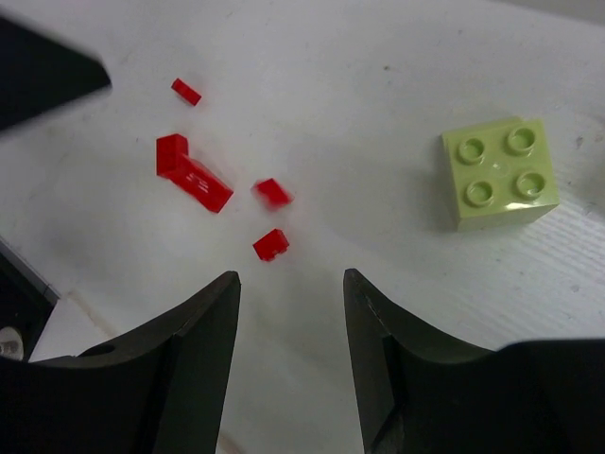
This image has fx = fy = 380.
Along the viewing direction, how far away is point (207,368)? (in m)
0.100 m
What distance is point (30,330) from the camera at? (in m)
0.245 m
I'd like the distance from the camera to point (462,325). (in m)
0.162 m
